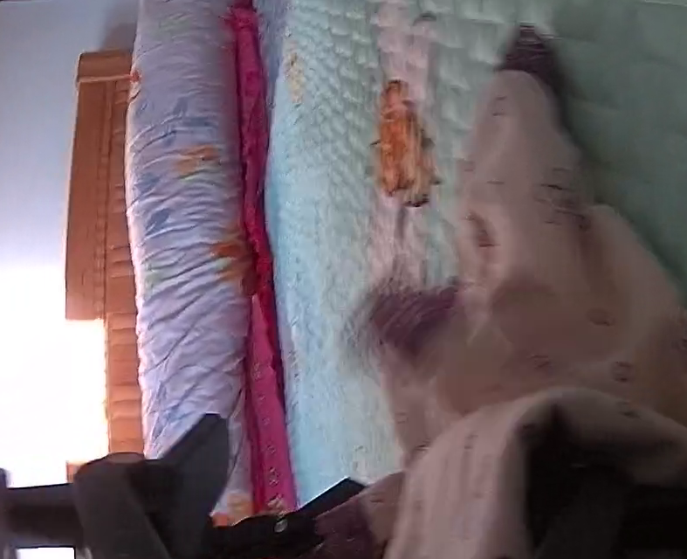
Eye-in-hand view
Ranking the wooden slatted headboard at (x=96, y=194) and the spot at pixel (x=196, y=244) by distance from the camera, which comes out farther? The wooden slatted headboard at (x=96, y=194)
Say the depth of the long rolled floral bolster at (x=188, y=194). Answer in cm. 115.9 cm
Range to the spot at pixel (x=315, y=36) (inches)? 23.0 in
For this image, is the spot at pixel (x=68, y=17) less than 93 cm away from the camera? No
